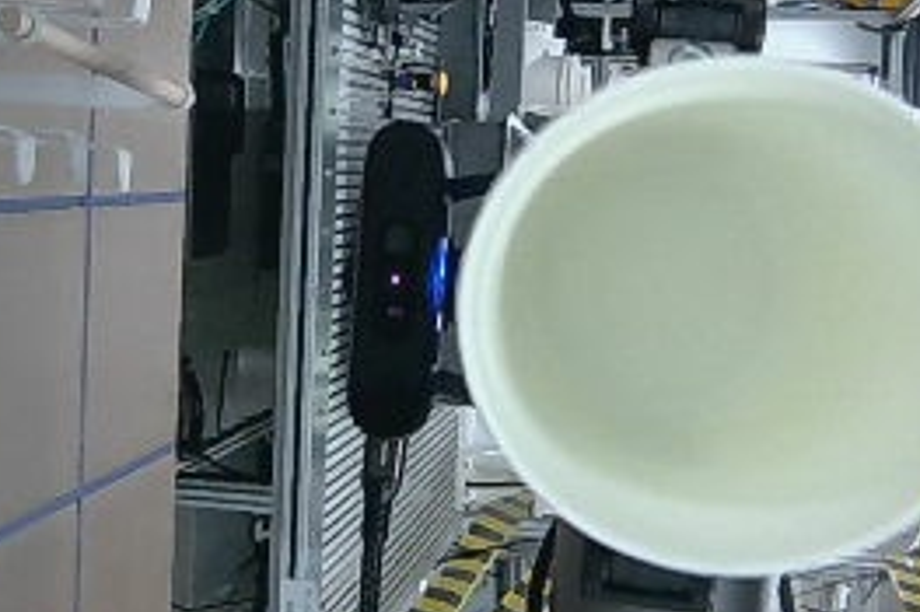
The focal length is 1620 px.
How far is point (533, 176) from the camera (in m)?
0.33
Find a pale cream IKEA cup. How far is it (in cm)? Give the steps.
Location: (736, 306)
Edge pixels: (618, 85), (867, 547)
Apparent size = √((867 − 618)² + (547 − 85)²) = 525 px
Actual size ≈ 10.9 cm
Depth = focal length × actual size / apparent size = 1620 × 10.9 / 525 = 33.6 cm
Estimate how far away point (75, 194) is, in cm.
128.0
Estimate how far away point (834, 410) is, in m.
0.36
